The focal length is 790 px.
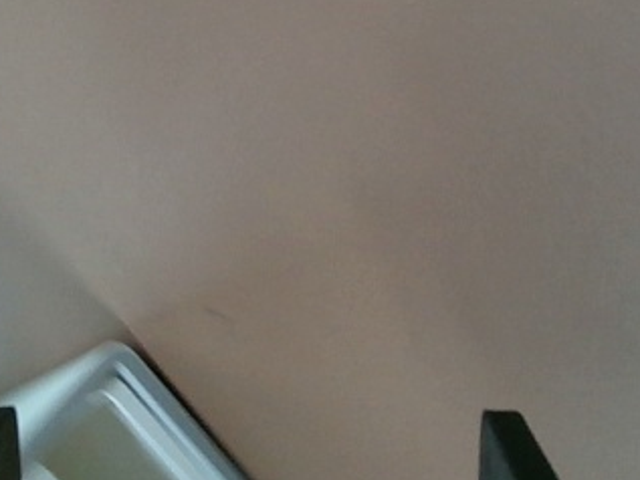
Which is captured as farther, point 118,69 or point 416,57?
point 118,69

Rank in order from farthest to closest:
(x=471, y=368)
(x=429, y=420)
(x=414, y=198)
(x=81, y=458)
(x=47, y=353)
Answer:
(x=47, y=353)
(x=81, y=458)
(x=429, y=420)
(x=471, y=368)
(x=414, y=198)

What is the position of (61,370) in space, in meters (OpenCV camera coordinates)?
(-0.174, 0.087, 0.534)

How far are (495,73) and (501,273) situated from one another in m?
0.086

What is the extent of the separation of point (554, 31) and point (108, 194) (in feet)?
0.812

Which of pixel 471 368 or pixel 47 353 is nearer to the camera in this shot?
pixel 471 368

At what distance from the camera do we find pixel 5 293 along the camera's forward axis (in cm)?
51.2

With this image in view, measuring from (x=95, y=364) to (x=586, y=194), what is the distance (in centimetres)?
29.1

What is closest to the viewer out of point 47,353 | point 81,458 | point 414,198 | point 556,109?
point 556,109

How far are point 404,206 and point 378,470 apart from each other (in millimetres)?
172

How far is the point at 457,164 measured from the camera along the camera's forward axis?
0.297 metres

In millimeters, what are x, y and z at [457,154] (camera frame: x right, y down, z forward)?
(52, -33, 295)

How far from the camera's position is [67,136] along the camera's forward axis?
0.396 metres

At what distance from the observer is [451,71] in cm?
27.7

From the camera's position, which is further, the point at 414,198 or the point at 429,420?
the point at 429,420

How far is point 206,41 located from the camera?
32.0 centimetres

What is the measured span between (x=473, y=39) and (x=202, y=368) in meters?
0.264

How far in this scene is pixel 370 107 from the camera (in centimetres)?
30.1

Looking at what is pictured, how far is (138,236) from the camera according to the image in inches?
16.31

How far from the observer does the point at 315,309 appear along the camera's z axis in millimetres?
380

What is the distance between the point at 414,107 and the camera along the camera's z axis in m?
0.292

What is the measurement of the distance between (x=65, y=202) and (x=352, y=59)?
0.210 m

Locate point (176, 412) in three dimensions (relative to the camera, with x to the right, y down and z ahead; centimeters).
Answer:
(-8.6, 10.2, 47.8)
